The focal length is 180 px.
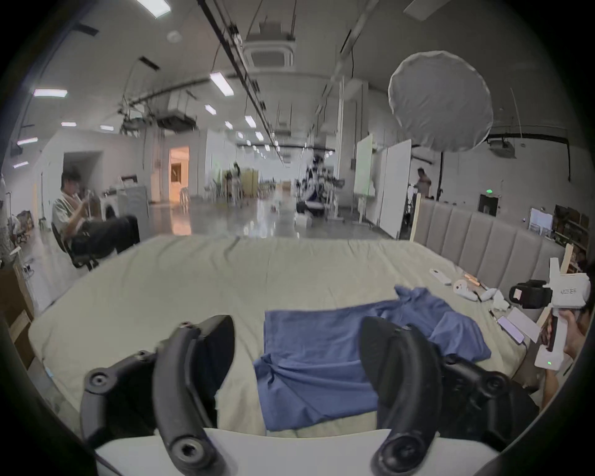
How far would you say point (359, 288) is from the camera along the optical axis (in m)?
0.56

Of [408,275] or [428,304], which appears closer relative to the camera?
[428,304]

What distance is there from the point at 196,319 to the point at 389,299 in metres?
0.55

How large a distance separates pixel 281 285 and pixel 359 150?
15.849ft

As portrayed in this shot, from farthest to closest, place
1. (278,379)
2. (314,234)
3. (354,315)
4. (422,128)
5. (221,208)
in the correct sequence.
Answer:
(221,208)
(314,234)
(422,128)
(354,315)
(278,379)

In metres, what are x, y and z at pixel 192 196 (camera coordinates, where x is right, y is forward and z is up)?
(-4.184, 6.107, 1.692)

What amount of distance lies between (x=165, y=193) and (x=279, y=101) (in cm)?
617.5

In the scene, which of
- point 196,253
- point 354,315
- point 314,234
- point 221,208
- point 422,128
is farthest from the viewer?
point 221,208

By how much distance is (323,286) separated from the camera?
1.836 feet

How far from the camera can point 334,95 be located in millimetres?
5283

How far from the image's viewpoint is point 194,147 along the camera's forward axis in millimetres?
5551

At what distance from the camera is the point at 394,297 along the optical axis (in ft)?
1.64

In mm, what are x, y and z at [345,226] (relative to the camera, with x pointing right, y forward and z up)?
(1005, 3595, 254)

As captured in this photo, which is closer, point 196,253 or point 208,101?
point 196,253

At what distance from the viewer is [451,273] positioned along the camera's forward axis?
0.63m

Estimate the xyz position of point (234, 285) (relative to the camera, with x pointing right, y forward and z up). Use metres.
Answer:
(-0.201, 0.523, -0.148)

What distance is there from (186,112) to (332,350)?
832.1 centimetres

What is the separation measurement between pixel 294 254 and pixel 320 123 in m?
7.39

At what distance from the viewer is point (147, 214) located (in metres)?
1.96

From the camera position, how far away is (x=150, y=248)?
71.6cm

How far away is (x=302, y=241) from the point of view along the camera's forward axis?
98.5 centimetres

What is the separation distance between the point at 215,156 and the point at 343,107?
5.23 m

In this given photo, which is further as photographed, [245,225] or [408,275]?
[245,225]
